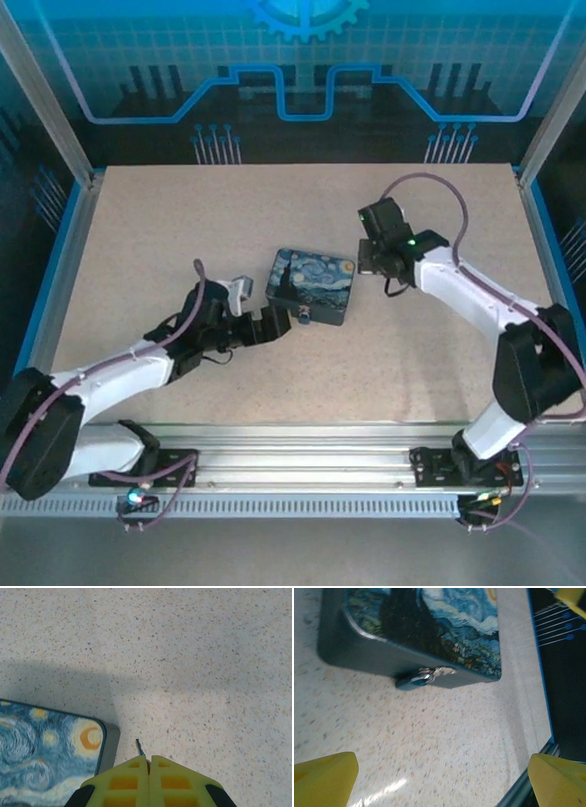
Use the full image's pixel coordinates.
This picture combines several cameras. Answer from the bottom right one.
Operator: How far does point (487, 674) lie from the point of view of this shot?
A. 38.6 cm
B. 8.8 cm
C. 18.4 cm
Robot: C
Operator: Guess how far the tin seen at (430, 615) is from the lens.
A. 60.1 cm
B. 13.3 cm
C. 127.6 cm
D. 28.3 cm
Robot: B
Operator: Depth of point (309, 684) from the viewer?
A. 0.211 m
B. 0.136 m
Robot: B
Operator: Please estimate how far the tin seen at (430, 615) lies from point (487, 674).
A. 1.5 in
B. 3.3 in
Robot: B
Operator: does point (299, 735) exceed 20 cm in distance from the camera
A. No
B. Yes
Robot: A
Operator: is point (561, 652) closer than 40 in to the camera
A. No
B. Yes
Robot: B
